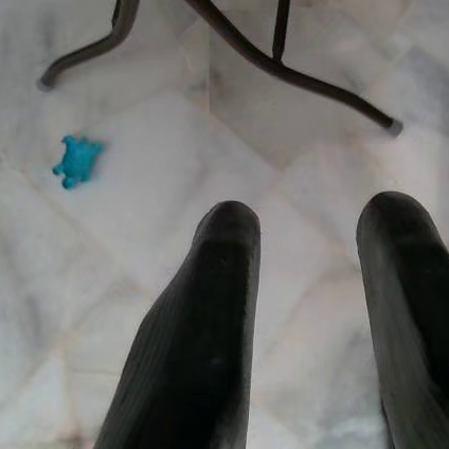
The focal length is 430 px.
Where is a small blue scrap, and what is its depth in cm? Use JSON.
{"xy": [77, 159], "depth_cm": 72.6}
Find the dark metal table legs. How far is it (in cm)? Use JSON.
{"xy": [250, 47], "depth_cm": 55.5}
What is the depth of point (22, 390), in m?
0.654
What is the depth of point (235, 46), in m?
0.545
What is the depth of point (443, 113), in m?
0.731
